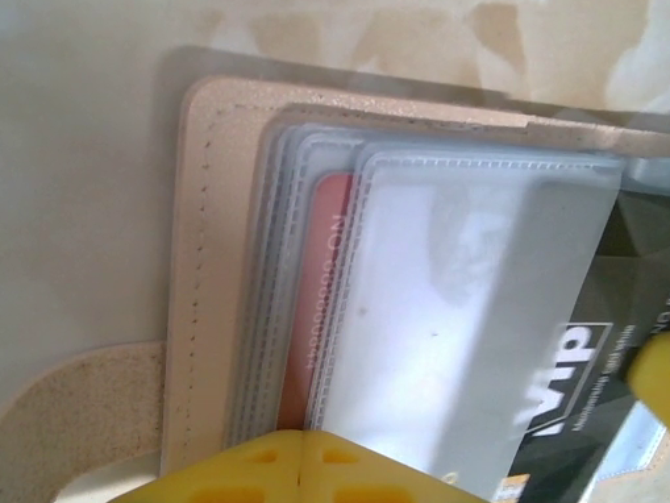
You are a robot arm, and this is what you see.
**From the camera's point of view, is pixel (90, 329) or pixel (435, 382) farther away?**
Pixel (435, 382)

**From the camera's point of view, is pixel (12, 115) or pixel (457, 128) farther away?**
Pixel (457, 128)

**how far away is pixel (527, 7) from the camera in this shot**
8.8 centimetres

